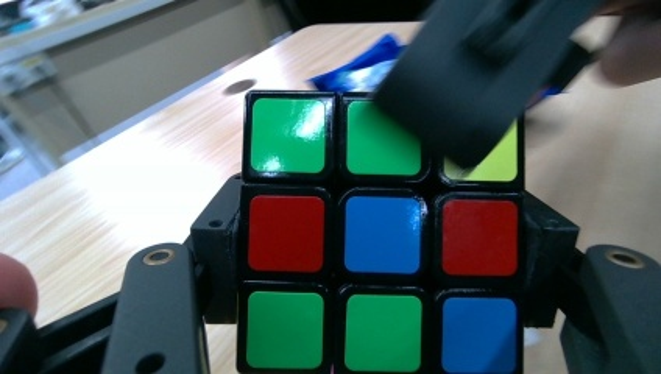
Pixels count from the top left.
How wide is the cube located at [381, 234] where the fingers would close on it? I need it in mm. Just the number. 15
